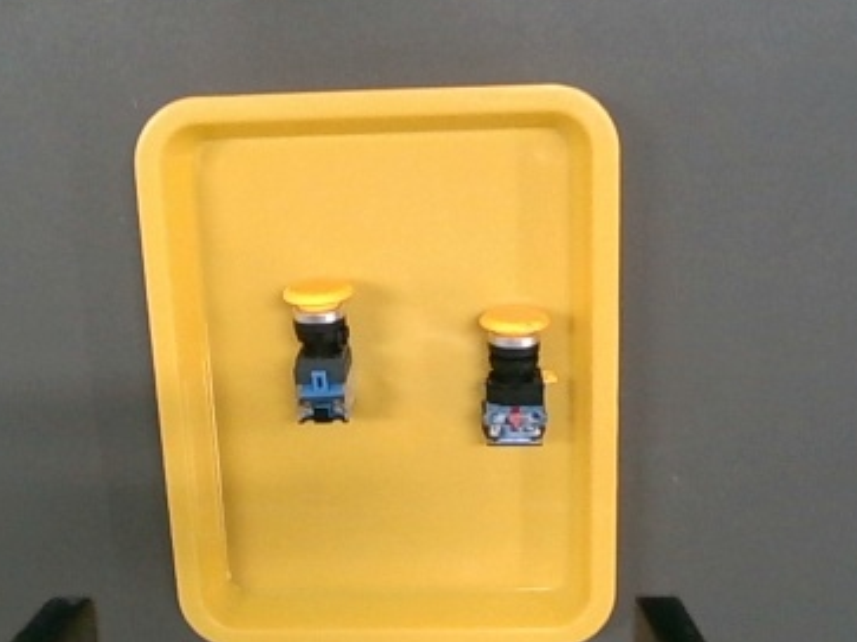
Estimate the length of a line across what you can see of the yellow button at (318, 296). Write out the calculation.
Physical size ≈ 3.7 cm
Opposite edges: (284, 296), (350, 296)
Size in the image = 350 - 284 = 66 px
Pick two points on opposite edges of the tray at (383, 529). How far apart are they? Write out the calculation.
Physical size ≈ 26.3 cm
Opposite edges: (154, 367), (615, 367)
Size in the image = 615 - 154 = 461 px
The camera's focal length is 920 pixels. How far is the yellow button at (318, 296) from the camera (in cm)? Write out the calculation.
Distance from the camera = focal length * physical size / size in the image = 920 * 3.7 / 66 = 51.6 cm
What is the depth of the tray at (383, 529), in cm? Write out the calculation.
Distance from the camera = focal length * physical size / size in the image = 920 * 26.3 / 461 = 52.5 cm
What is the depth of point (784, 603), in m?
0.569
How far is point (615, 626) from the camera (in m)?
0.580
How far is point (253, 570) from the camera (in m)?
0.583
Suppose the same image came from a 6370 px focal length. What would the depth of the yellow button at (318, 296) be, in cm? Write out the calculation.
Distance from the camera = focal length * physical size / size in the image = 6370 * 3.7 / 66 = 357.1 cm
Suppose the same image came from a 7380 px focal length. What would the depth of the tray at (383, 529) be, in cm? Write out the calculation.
Distance from the camera = focal length * physical size / size in the image = 7380 * 26.3 / 461 = 421.0 cm
